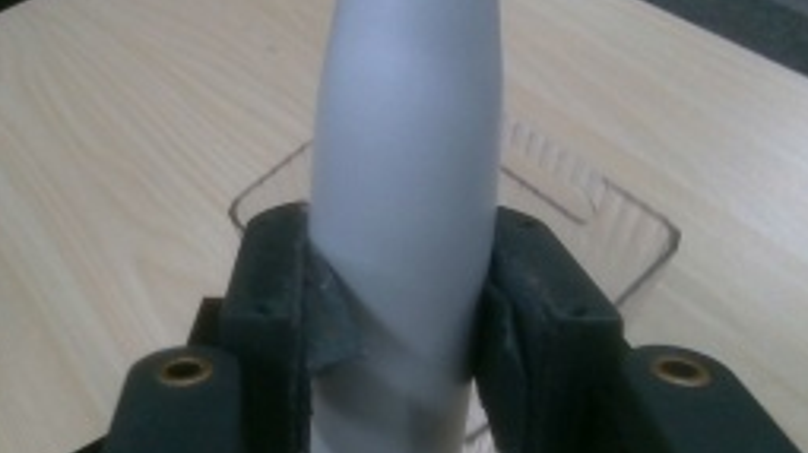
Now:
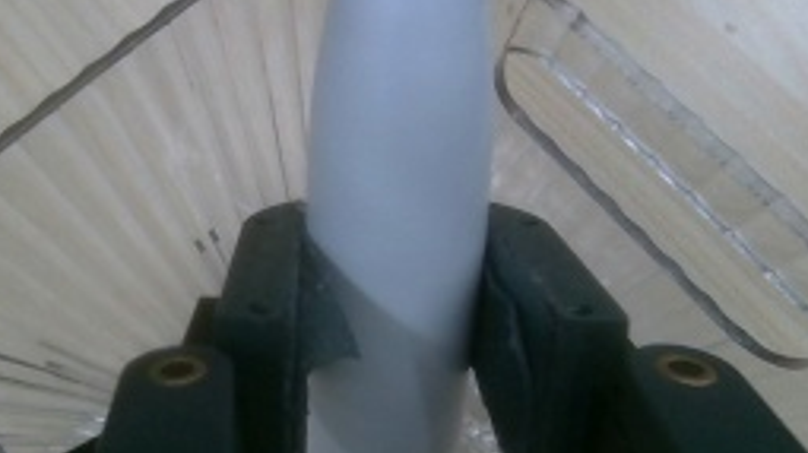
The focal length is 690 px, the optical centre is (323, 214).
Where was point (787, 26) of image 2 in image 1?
[678, 165]
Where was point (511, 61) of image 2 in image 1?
[508, 188]
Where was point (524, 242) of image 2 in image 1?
on the gripper
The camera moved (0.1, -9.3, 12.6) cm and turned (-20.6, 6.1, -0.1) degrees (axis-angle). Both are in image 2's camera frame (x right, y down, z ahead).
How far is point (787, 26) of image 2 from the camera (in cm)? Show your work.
Same point in image 1: (678, 165)
Lens distortion: small
Corrected for the turn = (678, 165) rotated by (20.6, -6.1, 0.1) degrees = (617, -93)
Parallax in x = 617 - 787 = -170 px
Pixels from centre = 617 - 323 = 294 px
Depth = (focal length * move right - pixels from centre * move ahead) / parallax = (690 * 0.1 - 294 * 12.6) / (-170) = (69 - 3704.4) / (-170) = -3635.4 / (-170) = 21.4 cm
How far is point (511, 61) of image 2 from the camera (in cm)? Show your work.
Same point in image 1: (508, 188)
Lens distortion: small
Corrected for the turn = (508, 188) rotated by (20.6, -6.1, 0.1) degrees = (443, -72)
Parallax in y = -72 - 61 = -133 px
Pixels from centre = -72 - 214 = -286 px
Depth = (focal length * move down - pixels from centre * move ahead) / parallax = (690 * (-9.3) - (-286) * 12.6) / (-133) = (-6417 - (-3603.6)) / (-133) = -2813.4 / (-133) = 21.2 cm
